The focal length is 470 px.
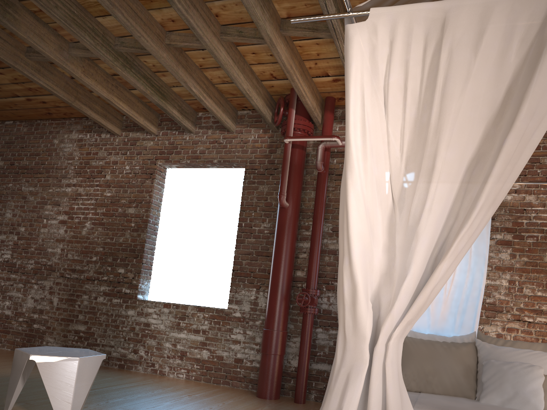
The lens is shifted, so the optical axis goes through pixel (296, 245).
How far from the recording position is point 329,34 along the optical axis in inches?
161

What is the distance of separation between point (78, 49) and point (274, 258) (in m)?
2.97

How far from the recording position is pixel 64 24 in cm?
411

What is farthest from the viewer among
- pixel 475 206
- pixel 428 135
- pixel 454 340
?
pixel 454 340

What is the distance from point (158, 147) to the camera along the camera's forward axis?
6.28 meters

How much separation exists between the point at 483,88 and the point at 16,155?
7.39m

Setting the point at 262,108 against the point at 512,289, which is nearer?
the point at 512,289

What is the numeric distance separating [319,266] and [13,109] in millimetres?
5085

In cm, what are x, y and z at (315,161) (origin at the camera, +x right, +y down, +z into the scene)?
(20, -92, 512)

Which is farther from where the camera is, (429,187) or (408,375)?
(408,375)

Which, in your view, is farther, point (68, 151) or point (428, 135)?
point (68, 151)

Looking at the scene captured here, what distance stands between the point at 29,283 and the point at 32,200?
4.00ft

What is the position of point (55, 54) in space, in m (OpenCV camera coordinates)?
(-2.42, -1.92, 4.72)

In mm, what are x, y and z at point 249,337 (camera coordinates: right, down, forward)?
(-541, 1063, 5445)

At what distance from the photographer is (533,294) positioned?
15.1 ft

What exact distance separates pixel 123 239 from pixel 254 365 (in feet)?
8.14

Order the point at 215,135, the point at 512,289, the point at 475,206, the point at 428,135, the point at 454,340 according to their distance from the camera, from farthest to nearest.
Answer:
the point at 215,135, the point at 512,289, the point at 454,340, the point at 428,135, the point at 475,206

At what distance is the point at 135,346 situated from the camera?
19.4 ft

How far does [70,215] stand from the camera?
658 centimetres

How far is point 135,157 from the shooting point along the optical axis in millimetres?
6383

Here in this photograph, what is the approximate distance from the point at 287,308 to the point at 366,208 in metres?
3.62

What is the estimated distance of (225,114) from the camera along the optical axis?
568 centimetres

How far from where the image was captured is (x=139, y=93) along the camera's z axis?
5.83 meters
